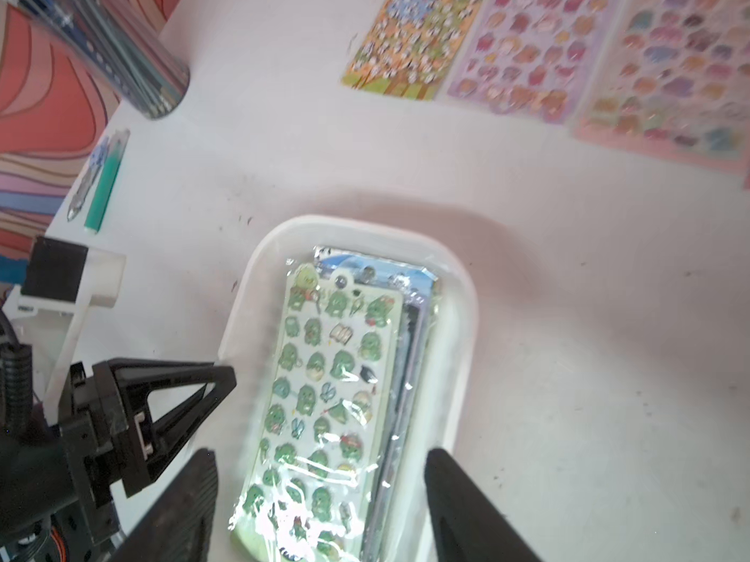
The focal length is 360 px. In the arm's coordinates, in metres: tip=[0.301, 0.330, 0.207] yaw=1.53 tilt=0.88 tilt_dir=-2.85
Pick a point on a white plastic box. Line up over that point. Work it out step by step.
White plastic box: pixel (230, 433)
Where the gripper would land: (414, 431)
Error right in the image ≈ -0.139 m
Error up in the image ≈ -0.005 m
Image right, in the arm's axes = (cos(yaw), sin(yaw)) = (cos(1.53), sin(1.53)) = (0.041, 0.999)
Image up, in the arm's axes = (-sin(yaw), cos(yaw)) = (-0.999, 0.041)
Move = error right * image right + error up * image up = -0.139 * (0.041, 0.999) + (-0.005) * (-0.999, 0.041) = (-0.001, -0.139) m
Target = tip + move = (0.301, 0.330) + (-0.001, -0.139) = (0.300, 0.191) m
Length of the move = sqrt((-0.001)^2 + (-0.139)^2) = 0.139 m
Lined up to begin with (within 0.02 m)? 0.139 >= 0.02, so no
